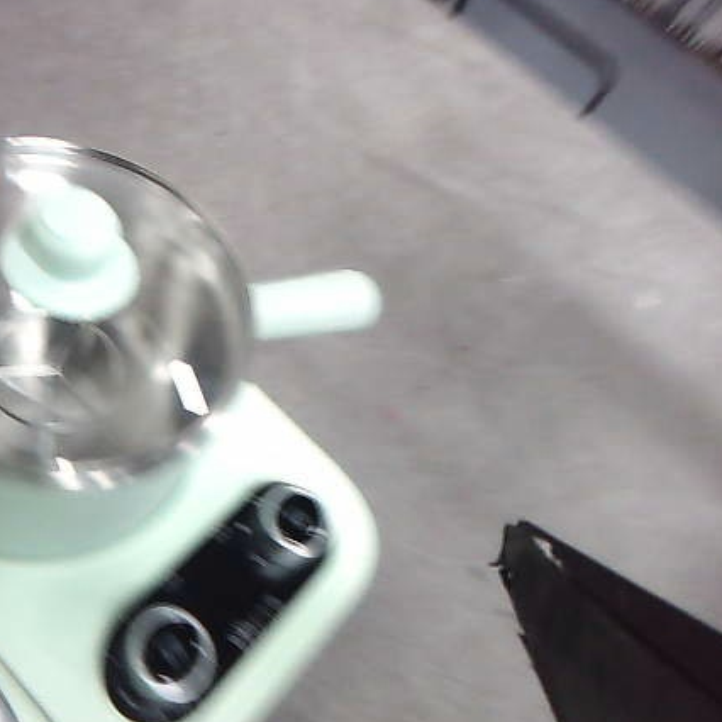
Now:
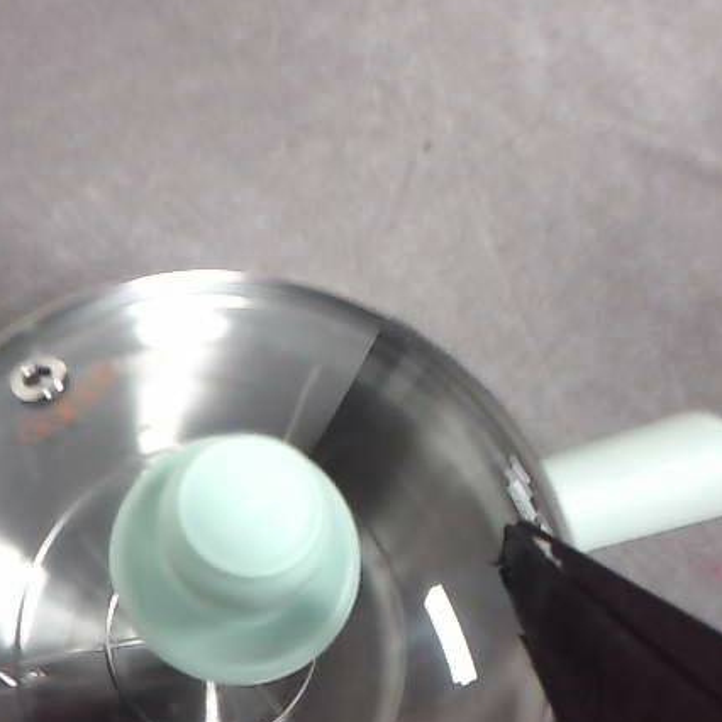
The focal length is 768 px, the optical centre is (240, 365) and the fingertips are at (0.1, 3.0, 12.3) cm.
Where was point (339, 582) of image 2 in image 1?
[123, 270]
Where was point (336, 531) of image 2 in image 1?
[122, 242]
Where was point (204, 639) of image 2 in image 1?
[48, 289]
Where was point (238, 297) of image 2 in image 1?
[74, 158]
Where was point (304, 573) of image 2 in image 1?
[104, 252]
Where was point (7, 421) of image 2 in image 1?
out of view
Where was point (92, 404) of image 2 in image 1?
out of view
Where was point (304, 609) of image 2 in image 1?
[103, 275]
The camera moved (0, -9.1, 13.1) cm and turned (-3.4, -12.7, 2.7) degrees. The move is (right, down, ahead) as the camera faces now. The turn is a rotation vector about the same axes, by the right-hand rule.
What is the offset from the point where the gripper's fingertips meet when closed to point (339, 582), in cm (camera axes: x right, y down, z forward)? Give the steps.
In image 1: (123, 270)
Lens distortion: small
With the camera's turn undone = (123, 270) rotated by (3.4, 12.7, -2.7) degrees = (289, 226)
Disparity in y = 226 - 582 = -356 px
Pixels from centre = 226 - 365 = -139 px
Depth = (focal length × move down - pixels from centre × move ahead) / disparity = (768 × (-9.1) - (-139) × 13.1) / (-356) = (-6988.8 - (-1820.9)) / (-356) = -5167.9 / (-356) = 14.5 cm
Right of the camera = (x - centre x) × depth / focal length = (339 - 240) × 14.5 / 768 = 1.9 cm
Down from the camera = (y - centre y) × depth / focal length = (582 - 365) × 14.5 / 768 = 4.1 cm
Offset = (right, down, depth) - fingertips = (1.9, 4.1, 14.5) - (0.1, 3.0, 12.3) = (1.8, 1.1, 2.2) cm
If I closed now, would that point be between the fingertips? no
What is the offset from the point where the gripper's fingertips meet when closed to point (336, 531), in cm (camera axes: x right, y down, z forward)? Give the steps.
In image 1: (122, 242)
Lens distortion: small
With the camera's turn undone = (122, 242) rotated by (3.4, 12.7, -2.7) degrees = (286, 198)
Disparity in y = 198 - 531 = -333 px
Pixels from centre = 198 - 365 = -167 px
Depth = (focal length × move down - pixels from centre × move ahead) / disparity = (768 × (-9.1) - (-167) × 13.1) / (-333) = (-6988.8 - (-2187.7)) / (-333) = -4801.1 / (-333) = 14.4 cm
Right of the camera = (x - centre x) × depth / focal length = (336 - 240) × 14.4 / 768 = 1.8 cm
Down from the camera = (y - centre y) × depth / focal length = (531 - 365) × 14.4 / 768 = 3.1 cm
Offset = (right, down, depth) - fingertips = (1.8, 3.1, 14.4) - (0.1, 3.0, 12.3) = (1.7, 0.1, 2.1) cm
If I closed now, would that point be between the fingertips? no
